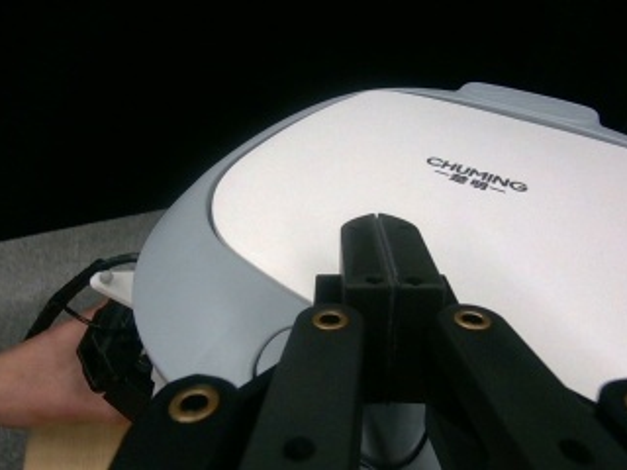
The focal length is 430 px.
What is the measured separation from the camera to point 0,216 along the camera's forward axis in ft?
3.847

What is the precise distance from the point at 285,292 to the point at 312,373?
0.181 ft

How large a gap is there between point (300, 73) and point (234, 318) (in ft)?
3.539

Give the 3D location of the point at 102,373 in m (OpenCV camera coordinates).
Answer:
(-0.133, 0.087, 0.274)

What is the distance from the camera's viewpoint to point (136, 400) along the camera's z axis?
0.272 meters

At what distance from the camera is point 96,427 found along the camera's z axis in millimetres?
337

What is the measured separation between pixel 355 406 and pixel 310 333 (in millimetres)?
16

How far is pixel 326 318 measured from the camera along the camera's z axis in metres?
0.073

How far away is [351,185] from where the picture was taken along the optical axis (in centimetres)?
15.8

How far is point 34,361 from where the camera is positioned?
0.297 m

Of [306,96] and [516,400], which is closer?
[516,400]

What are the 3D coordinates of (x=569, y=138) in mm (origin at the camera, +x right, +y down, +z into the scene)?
(114, -43, 183)

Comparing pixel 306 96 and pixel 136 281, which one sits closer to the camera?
pixel 136 281

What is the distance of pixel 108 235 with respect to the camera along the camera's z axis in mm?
1441

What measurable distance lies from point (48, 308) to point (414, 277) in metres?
0.325

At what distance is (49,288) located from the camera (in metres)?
1.275

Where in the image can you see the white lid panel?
[506, 255]

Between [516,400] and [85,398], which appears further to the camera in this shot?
[85,398]
